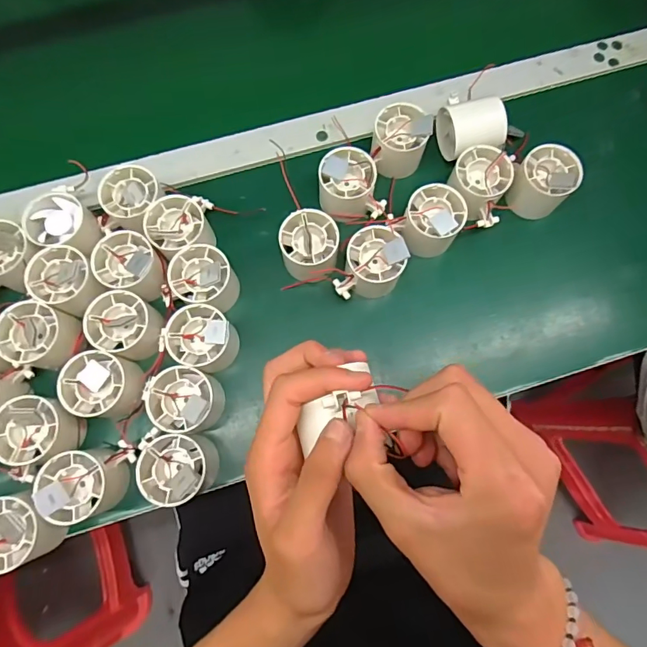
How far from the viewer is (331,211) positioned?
465mm

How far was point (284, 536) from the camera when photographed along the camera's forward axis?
0.239m

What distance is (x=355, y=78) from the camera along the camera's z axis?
101.7 centimetres

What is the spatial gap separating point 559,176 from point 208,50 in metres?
0.837

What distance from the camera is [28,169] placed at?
81.7 cm

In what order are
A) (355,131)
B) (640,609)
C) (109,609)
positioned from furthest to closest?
1. (640,609)
2. (109,609)
3. (355,131)

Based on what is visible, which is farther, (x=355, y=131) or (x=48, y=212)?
(x=355, y=131)

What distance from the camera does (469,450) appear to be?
0.204m

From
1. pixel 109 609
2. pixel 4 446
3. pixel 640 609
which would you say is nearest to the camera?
pixel 4 446

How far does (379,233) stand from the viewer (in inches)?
16.45

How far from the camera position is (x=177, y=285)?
0.409 meters

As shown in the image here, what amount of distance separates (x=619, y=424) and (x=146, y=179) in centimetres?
84.3

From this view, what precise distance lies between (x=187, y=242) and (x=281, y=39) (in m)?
0.796

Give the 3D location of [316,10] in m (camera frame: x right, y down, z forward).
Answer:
(-0.014, -0.668, 0.961)

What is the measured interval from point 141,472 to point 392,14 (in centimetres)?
98.5

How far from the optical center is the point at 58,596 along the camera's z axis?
1.110 metres

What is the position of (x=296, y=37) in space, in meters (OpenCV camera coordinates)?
(-0.060, -0.629, 0.992)

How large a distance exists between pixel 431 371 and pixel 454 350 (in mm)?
30

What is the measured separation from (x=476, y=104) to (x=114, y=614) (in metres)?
1.105

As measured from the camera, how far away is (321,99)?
1.051m

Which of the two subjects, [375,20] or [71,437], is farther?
[375,20]

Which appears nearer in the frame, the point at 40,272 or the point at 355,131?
the point at 40,272

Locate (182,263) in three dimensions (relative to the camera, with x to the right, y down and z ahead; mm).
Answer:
(-126, -54, 415)
